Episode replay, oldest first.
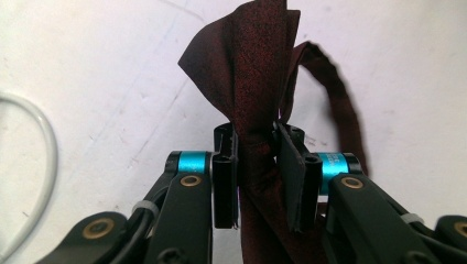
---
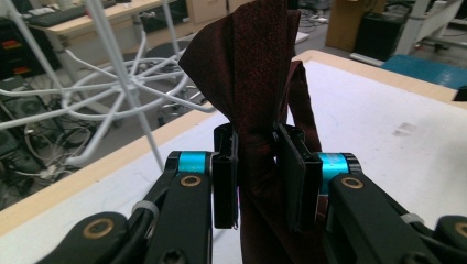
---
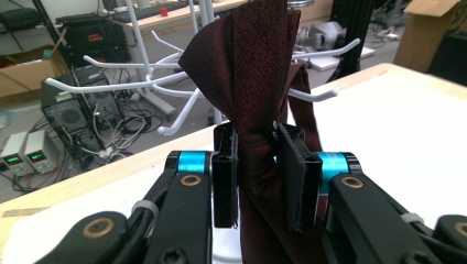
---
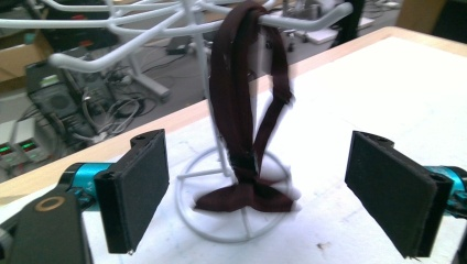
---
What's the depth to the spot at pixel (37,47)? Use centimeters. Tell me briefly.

181.8 centimeters.

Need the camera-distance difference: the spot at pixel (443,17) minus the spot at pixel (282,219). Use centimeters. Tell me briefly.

It's 151.8 centimeters deeper.

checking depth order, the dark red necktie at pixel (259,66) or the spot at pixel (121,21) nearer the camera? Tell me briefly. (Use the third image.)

Pretty sure it's the dark red necktie at pixel (259,66).

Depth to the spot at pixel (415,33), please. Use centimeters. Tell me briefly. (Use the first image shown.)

Maybe 18.1 centimeters.

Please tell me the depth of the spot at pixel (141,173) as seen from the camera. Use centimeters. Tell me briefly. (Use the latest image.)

Maybe 7.9 centimeters.

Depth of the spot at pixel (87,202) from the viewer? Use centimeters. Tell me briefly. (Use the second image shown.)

35.3 centimeters, roughly.

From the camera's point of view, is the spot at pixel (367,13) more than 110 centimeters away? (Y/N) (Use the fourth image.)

Y

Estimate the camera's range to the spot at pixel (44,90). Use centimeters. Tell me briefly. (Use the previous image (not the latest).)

Maybe 129.5 centimeters.

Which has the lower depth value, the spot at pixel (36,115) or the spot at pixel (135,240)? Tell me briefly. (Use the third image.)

The spot at pixel (135,240) is in front.

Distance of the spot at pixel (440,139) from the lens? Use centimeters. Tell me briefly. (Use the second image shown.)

About 41.1 centimeters.

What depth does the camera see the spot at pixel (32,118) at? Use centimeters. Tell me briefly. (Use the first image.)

The camera is 18.3 centimeters from the spot at pixel (32,118).

